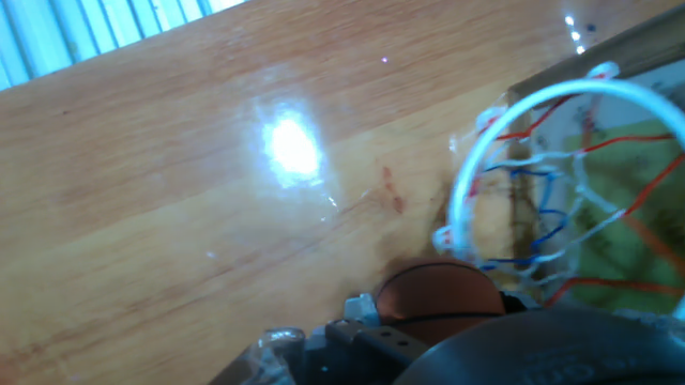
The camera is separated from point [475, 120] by 19.7 in.
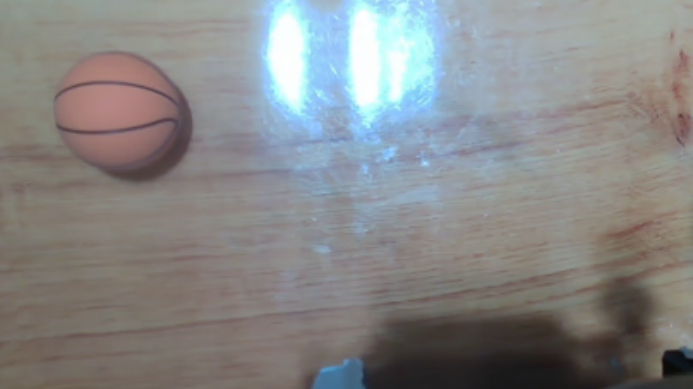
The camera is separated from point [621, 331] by 16.7 in.
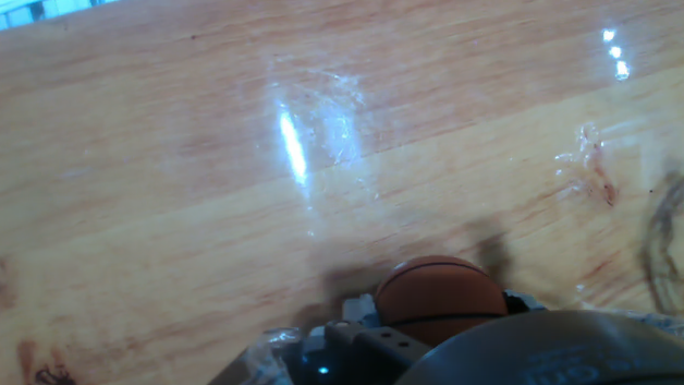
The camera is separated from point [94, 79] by 14.8 in.
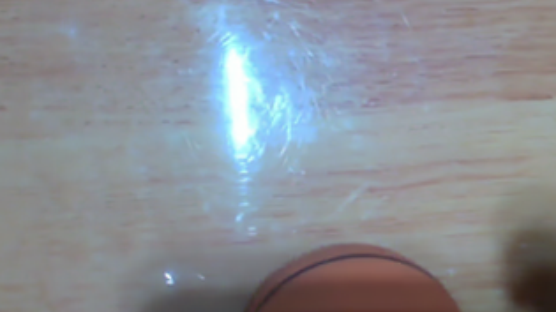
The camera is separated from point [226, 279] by 9.6 in.
